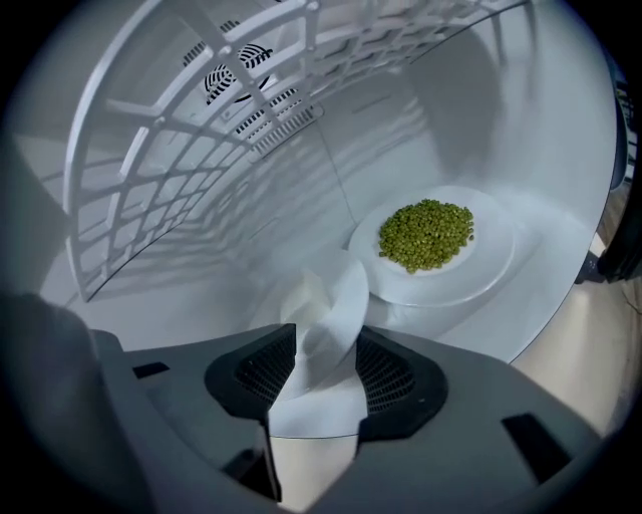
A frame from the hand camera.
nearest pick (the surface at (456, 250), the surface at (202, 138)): the surface at (456, 250)
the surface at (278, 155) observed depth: 15.9 cm
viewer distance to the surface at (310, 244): 20.7 cm
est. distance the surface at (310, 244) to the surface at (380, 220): 9.7 cm
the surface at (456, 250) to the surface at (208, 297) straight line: 24.4 cm
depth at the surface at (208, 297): 14.8 cm
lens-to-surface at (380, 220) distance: 16.0 cm
